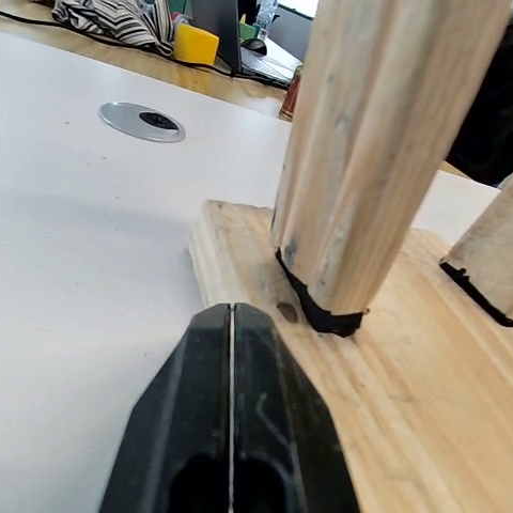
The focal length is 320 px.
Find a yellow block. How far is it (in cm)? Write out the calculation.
Position in the image: (198, 44)
Opposite edges: (176, 41), (217, 50)
Apparent size = sqrt((217 - 176)^2 + (50 - 41)^2) = 42 px
Real size: about 6.6 cm
Distance from the camera = focal length * real size / apparent size = 320 * 6.6 / 42 = 50.3 cm
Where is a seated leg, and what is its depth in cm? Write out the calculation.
Position in the image: (375, 138)
Opposite edges: (295, 113), (434, 175)
Apparent size = sqrt((434 - 295)^2 + (175 - 113)^2) = 152 px
Real size: about 4.3 cm
Distance from the camera = focal length * real size / apparent size = 320 * 4.3 / 152 = 9.1 cm
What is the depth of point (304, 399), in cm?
6.4
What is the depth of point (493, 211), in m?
0.161
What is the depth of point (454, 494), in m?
0.084
